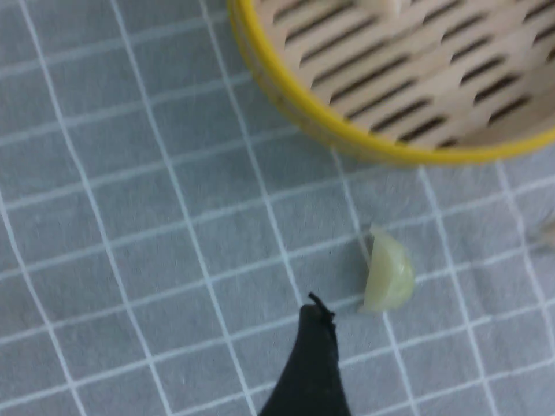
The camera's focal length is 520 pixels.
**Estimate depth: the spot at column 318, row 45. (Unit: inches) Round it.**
approx. 11in

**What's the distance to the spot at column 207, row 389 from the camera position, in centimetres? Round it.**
approx. 32cm

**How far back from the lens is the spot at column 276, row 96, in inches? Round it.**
approx. 11in

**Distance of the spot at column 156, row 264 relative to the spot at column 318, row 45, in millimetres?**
approx. 156mm

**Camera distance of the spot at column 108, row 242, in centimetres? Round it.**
approx. 31cm

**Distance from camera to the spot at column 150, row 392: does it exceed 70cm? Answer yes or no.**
no

